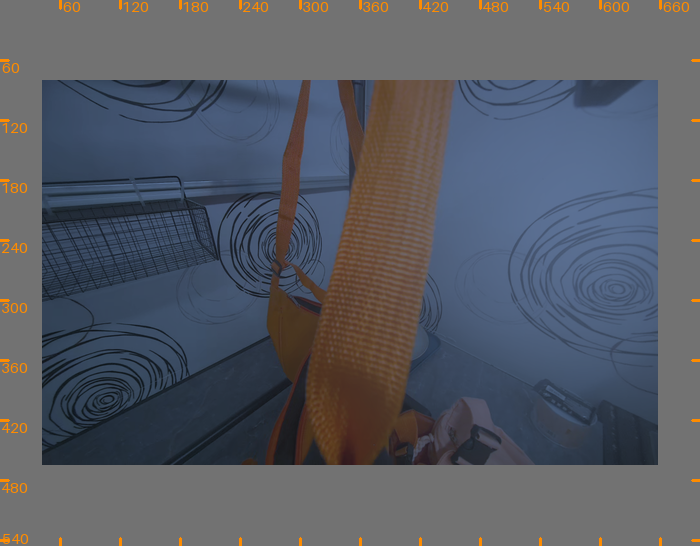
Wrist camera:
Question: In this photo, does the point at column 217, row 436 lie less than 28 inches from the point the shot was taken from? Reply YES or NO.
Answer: YES

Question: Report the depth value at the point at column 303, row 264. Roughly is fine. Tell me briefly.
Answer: I'd say 29 inches.

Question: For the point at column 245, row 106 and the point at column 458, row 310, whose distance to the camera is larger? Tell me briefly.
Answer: Farther: the point at column 458, row 310

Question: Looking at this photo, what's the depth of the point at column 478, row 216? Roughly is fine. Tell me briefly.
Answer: About 21 inches from the camera.

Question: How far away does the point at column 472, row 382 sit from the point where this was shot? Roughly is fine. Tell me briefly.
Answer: 20 inches, roughly.

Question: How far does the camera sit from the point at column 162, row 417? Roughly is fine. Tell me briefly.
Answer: I'd say 18 inches.

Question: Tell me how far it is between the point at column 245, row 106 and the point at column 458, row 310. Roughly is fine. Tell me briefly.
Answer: Best guess: 30 inches.

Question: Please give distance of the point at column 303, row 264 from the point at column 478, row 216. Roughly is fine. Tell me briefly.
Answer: Straight line: 21 inches.

